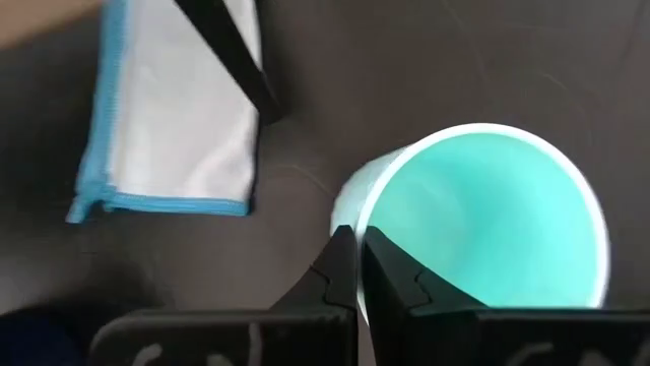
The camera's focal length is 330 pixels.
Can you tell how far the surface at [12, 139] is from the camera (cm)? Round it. The camera is 21 cm from the surface at [12, 139].
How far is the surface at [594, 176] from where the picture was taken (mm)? Looks like 192 mm.
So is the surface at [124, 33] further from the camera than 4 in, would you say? yes
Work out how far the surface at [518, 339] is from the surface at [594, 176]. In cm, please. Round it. ~21 cm
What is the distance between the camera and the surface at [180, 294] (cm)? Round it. About 21 cm.
